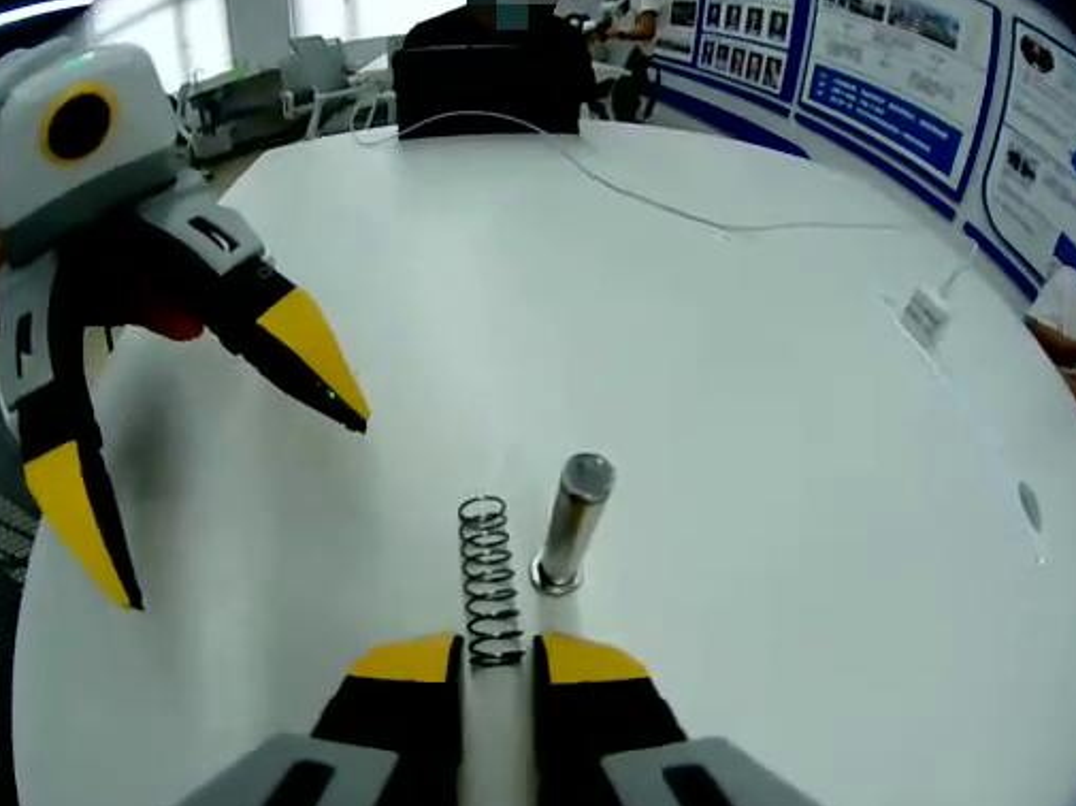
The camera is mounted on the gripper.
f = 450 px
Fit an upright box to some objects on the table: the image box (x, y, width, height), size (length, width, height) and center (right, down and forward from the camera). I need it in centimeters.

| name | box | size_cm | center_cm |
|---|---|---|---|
| silver metal pin | [531, 452, 85, 145] | [1.2, 1.2, 5.9] | [0.8, 3.5, 11.2] |

